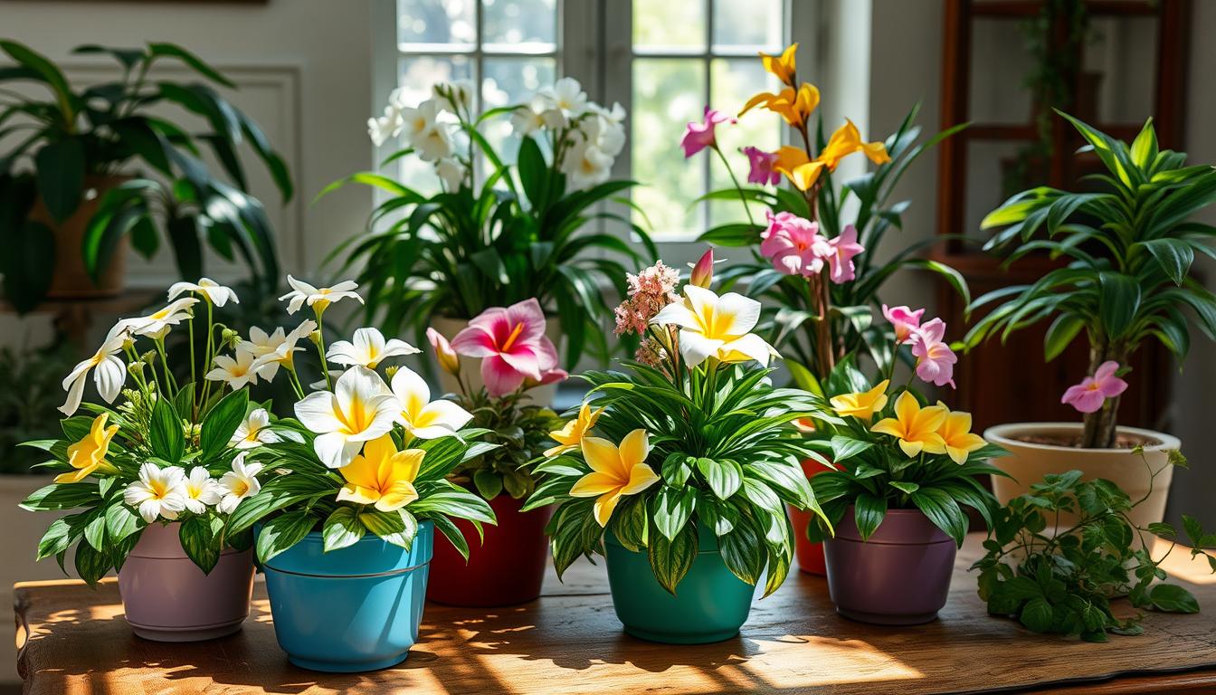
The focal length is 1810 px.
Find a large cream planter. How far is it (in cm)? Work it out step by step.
Position in the image: (1084, 461)
Edges: (983, 437), (1171, 476)
Size in the image = √((1171 − 983)² + (476 − 437)²) = 192 px
Physical size ≈ 21.7 cm
Distance from the camera = focal length × physical size ÷ size in the image = 1810 × 21.7 ÷ 192 = 204.6 cm
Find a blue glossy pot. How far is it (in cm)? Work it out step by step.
Position in the image: (349, 602)
Edges: (275, 622), (426, 581)
Size in the image = √((426 − 275)² + (622 − 581)²) = 156 px
Physical size ≈ 15.1 cm
Distance from the camera = focal length × physical size ÷ size in the image = 1810 × 15.1 ÷ 156 = 175.2 cm
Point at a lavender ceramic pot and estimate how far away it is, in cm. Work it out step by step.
Position in the image: (183, 589)
Edges: (118, 575), (248, 604)
Size in the image = √((248 − 118)² + (604 − 575)²) = 133 px
Physical size ≈ 13.3 cm
Distance from the camera = focal length × physical size ÷ size in the image = 1810 × 13.3 ÷ 133 = 181.0 cm
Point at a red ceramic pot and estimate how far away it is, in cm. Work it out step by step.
Position in the image: (492, 559)
Edges: (431, 599), (551, 512)
Size in the image = √((551 − 431)² + (599 − 512)²) = 148 px
Physical size ≈ 16.1 cm
Distance from the camera = focal length × physical size ÷ size in the image = 1810 × 16.1 ÷ 148 = 196.9 cm
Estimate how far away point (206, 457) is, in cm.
181.6
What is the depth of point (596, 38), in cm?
370.9
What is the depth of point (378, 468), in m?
1.731
